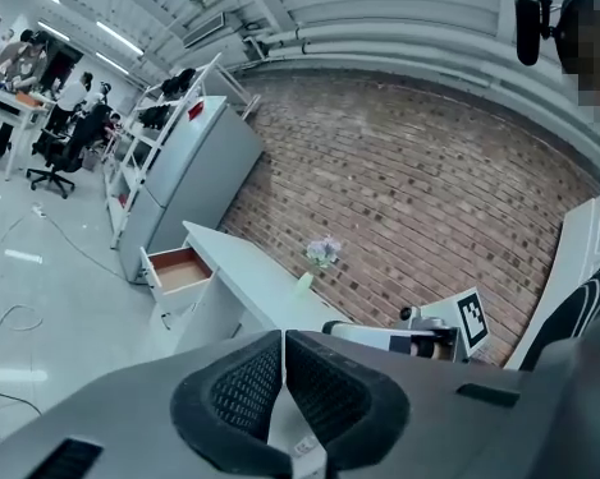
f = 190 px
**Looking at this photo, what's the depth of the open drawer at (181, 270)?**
~96 cm

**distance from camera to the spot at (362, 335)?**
~16 cm

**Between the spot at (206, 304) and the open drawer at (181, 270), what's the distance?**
~26 cm

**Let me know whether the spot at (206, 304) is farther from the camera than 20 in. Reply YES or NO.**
YES

